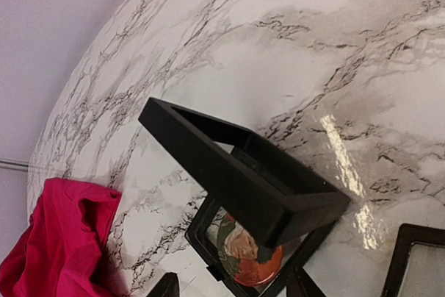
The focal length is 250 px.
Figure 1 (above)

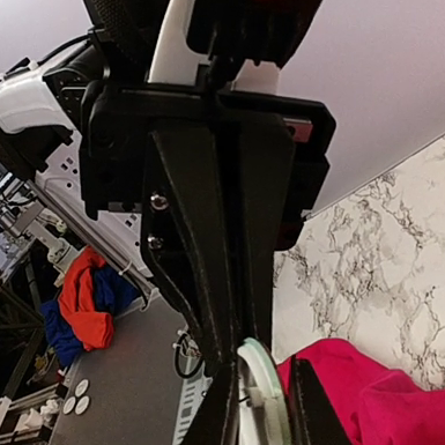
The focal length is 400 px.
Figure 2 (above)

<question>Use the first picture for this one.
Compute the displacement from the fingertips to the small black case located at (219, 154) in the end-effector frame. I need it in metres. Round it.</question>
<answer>0.00 m left; 0.06 m up; 0.00 m back</answer>
